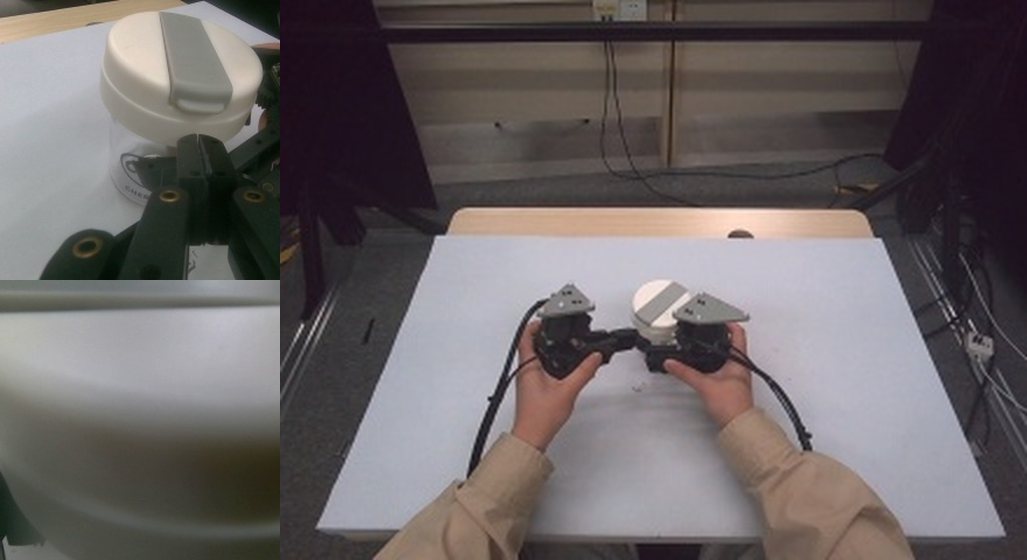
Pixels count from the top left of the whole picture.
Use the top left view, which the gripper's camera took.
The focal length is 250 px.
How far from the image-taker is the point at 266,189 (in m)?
0.10

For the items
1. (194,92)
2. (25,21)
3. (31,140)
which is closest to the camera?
(194,92)

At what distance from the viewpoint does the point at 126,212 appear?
0.19 m

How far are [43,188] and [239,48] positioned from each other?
6.41 inches

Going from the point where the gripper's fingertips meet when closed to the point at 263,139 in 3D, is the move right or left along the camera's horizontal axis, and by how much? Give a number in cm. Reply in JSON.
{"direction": "right", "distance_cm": 3.6}

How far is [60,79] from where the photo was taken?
283mm

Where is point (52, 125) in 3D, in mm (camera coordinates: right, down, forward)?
(-77, -13, 238)

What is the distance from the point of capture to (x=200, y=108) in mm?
101

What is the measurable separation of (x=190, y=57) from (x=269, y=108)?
0.06 metres

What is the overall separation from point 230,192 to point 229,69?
6.3 cm

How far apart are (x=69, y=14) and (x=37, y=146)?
308 millimetres

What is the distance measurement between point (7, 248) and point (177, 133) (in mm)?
138

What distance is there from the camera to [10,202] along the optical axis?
18.6 cm

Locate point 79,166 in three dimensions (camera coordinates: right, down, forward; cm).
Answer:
(-4.7, 2.1, 21.1)

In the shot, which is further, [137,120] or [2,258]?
[2,258]

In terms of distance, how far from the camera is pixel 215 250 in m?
0.17

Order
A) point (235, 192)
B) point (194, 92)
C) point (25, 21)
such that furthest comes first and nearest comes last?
point (25, 21), point (194, 92), point (235, 192)

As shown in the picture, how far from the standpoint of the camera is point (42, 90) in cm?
26.8

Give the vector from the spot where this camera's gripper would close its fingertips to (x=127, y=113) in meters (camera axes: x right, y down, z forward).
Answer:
(-0.029, -0.019, 0.004)

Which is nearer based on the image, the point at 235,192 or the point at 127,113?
the point at 235,192

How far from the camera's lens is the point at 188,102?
0.329ft

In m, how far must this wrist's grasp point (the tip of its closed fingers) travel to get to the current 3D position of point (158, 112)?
0.03

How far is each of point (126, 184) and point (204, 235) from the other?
10.2 cm

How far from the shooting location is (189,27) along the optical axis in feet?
0.45

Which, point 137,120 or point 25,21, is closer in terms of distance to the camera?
point 137,120

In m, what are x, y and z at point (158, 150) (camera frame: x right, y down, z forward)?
(0.009, 0.005, 0.120)

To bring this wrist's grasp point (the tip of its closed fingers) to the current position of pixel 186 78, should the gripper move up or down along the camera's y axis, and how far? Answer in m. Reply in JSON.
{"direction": "up", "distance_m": 0.032}
